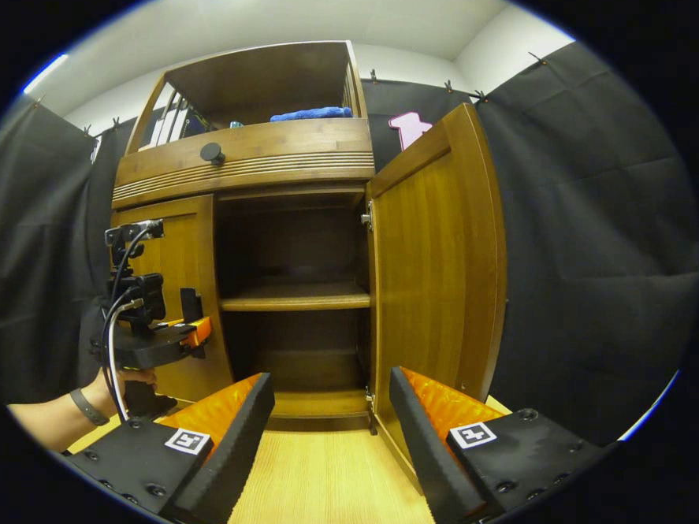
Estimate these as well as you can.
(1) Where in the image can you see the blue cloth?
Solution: (x=312, y=114)
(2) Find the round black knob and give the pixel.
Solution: (x=212, y=153)
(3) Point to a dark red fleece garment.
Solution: I don't see any dark red fleece garment in this image.
